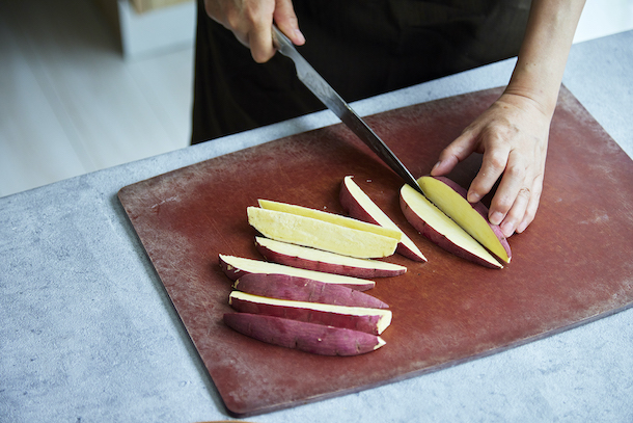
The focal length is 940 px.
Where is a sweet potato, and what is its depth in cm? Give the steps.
Location: (303, 336)
Opposite edges: (224, 321), (384, 344)
Span in the image = sqrt((384 - 224)^2 + (344 - 321)^2) = 162 px
True span ≈ 13.3 cm
Distance from the camera = focal length * true span / span in the image = 940 * 13.3 / 162 = 77.2 cm
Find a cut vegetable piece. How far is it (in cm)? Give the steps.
Location: (313, 312)
Opposite edges: (228, 299), (390, 322)
Span in the image = sqrt((390 - 228)^2 + (322 - 299)^2) = 164 px
True span ≈ 13.6 cm
Distance from the camera = focal length * true span / span in the image = 940 * 13.6 / 164 = 78.0 cm
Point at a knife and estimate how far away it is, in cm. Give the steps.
Location: (339, 106)
Opposite edges: (273, 25), (420, 191)
Span in the image = sqrt((420 - 273)^2 + (191 - 25)^2) = 222 px
True span ≈ 22.0 cm
Distance from the camera = focal length * true span / span in the image = 940 * 22.0 / 222 = 93.2 cm
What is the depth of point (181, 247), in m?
0.851
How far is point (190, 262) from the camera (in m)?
0.841
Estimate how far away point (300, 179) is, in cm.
91.3
